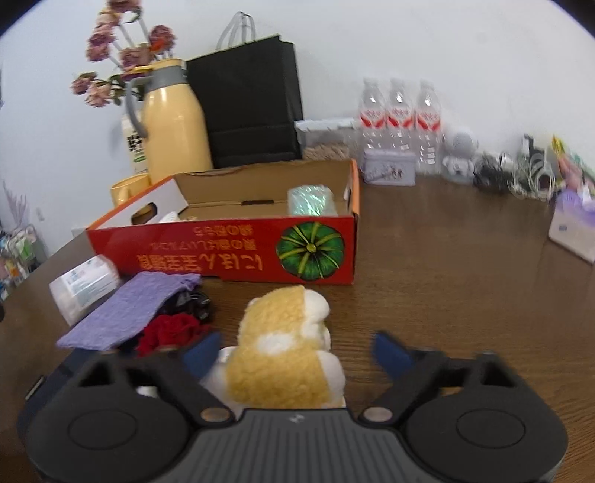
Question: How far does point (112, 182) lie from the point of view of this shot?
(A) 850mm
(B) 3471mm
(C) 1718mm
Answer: A

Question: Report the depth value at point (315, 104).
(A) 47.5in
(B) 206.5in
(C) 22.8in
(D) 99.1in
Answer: C

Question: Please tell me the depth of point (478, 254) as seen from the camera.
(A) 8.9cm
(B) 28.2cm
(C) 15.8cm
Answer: B

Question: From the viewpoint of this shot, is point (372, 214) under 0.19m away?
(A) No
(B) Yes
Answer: A

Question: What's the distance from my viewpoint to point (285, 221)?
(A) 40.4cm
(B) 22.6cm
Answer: B

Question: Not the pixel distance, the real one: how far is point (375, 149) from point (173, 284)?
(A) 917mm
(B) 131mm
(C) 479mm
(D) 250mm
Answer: C

